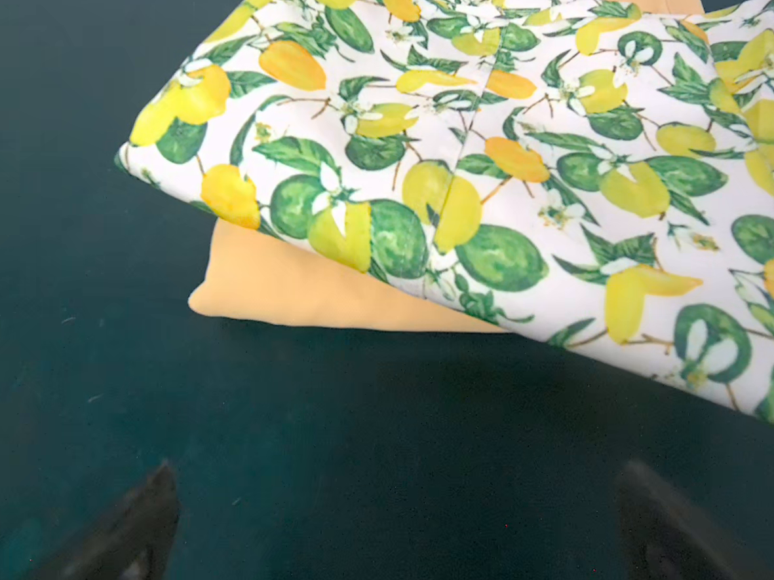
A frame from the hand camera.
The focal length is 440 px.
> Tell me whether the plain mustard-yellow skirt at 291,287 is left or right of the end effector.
Left
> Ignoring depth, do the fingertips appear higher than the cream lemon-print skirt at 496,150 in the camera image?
No
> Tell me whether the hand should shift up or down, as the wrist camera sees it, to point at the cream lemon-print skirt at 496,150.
Up
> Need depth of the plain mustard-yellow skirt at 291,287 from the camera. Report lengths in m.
0.165 m
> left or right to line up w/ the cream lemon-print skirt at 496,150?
Right
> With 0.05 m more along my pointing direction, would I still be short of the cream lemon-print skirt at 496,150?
Yes
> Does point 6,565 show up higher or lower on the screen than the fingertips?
Lower
